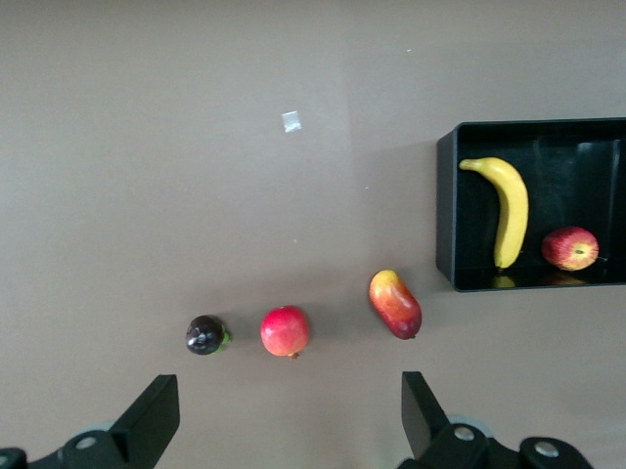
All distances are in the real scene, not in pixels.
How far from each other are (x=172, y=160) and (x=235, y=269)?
0.667 feet

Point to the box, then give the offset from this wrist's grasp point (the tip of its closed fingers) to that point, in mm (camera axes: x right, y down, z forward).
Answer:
(446,205), offset (208, -112, 410)

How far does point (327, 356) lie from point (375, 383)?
0.102 metres

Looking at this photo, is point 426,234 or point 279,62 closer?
point 279,62

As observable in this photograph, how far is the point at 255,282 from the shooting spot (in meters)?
0.644

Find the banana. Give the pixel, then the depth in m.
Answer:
[509,211], 0.606 m

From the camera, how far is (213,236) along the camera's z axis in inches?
24.81

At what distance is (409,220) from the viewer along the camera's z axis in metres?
0.635

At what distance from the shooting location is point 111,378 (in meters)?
0.665

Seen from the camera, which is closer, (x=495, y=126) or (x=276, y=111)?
(x=495, y=126)

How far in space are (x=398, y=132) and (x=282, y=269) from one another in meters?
0.295

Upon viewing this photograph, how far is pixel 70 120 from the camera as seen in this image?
1.955ft

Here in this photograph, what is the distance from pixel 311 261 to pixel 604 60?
57.3cm

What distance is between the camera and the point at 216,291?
645 millimetres

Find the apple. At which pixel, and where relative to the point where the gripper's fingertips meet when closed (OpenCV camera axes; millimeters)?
[570,249], offset (411, -45, 427)

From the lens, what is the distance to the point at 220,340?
2.002 feet

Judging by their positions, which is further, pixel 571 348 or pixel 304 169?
pixel 571 348

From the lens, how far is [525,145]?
62.1cm

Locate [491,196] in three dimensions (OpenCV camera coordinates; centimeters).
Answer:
(29.4, -7.0, 63.3)

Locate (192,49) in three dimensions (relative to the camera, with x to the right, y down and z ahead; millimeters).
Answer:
(-192, -294, 584)
